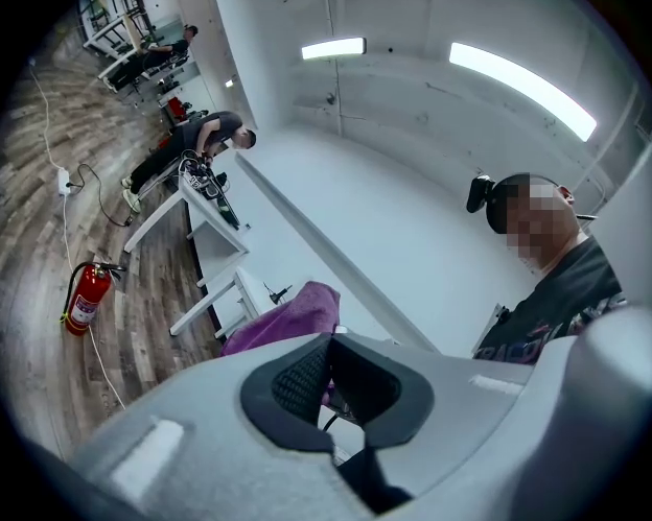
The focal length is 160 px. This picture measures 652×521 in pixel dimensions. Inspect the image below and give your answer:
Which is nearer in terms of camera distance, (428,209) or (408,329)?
(408,329)

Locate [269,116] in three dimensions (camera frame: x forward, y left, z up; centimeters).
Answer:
(262.2, 124.7, 312.9)

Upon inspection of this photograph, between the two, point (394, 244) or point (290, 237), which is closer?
point (394, 244)

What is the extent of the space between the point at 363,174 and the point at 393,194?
1.599 feet

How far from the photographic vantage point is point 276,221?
5.913 feet

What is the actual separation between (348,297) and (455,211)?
1.52 m

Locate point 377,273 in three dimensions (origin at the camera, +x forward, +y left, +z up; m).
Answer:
(1.247, -0.419, -0.102)

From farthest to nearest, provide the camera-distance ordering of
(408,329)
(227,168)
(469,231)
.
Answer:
1. (227,168)
2. (469,231)
3. (408,329)

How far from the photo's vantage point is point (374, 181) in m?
1.75

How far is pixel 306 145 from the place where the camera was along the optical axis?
91.48 inches

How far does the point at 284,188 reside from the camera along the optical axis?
186.1cm

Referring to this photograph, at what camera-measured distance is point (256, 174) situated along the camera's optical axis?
2.31m

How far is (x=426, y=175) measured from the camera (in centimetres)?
167.8

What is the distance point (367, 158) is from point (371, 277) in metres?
1.77

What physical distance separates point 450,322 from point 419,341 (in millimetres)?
293

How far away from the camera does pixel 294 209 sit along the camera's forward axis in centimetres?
179.8

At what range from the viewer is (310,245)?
158.8cm

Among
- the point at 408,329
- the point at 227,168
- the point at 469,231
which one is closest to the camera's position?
the point at 408,329

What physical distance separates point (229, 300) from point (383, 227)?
1.69 m

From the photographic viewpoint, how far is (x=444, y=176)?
149.2cm

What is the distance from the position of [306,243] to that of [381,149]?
180.4 centimetres

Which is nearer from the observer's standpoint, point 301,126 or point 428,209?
point 428,209

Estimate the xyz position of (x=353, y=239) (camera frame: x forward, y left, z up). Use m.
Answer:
(1.415, -0.251, 0.190)
